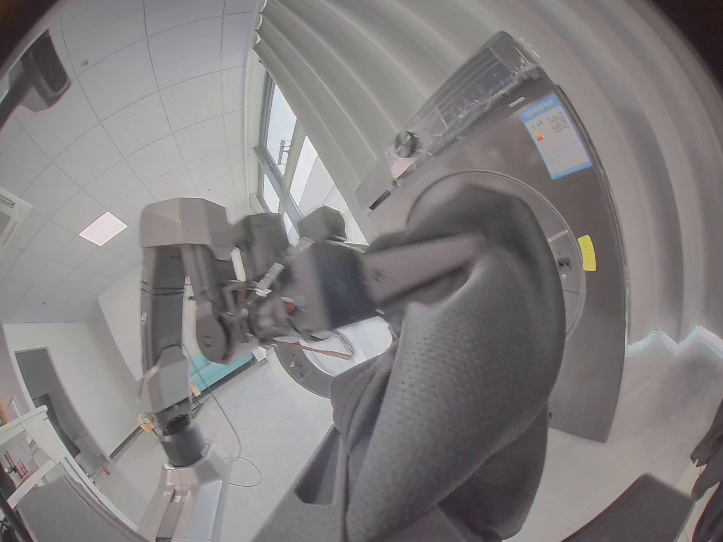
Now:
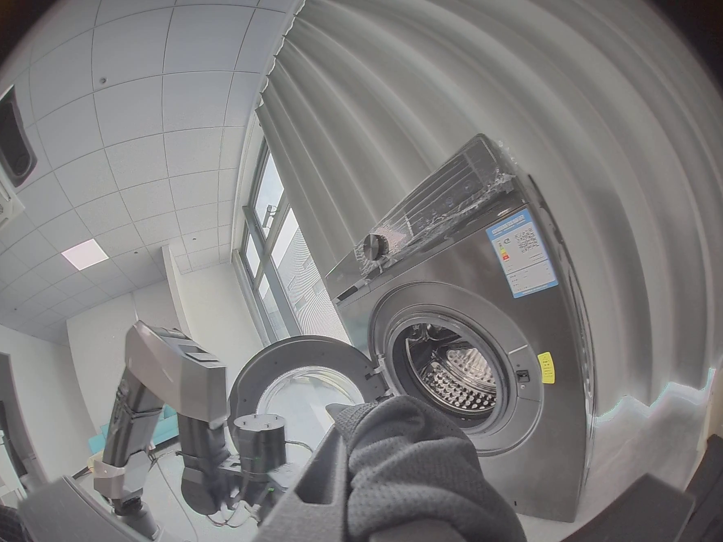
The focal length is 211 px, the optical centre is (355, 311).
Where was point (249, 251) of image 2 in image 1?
[266, 192]
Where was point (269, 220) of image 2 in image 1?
[283, 156]
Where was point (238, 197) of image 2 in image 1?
[248, 139]
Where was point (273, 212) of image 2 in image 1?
[287, 146]
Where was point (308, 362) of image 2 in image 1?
hidden
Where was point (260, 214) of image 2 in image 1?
[273, 151]
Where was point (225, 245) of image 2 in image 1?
[241, 190]
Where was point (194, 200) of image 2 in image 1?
[203, 150]
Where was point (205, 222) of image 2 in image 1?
[218, 171]
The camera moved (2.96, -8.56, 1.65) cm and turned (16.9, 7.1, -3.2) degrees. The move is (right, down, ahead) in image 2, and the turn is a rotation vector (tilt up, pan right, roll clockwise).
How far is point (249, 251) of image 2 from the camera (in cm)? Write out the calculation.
In image 1: (266, 192)
Lens distortion: too large to triangulate
Estimated depth ~ 342.7 cm
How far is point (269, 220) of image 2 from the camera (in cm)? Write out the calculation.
In image 1: (283, 156)
Lens distortion: too large to triangulate
Estimated depth ~ 234.4 cm
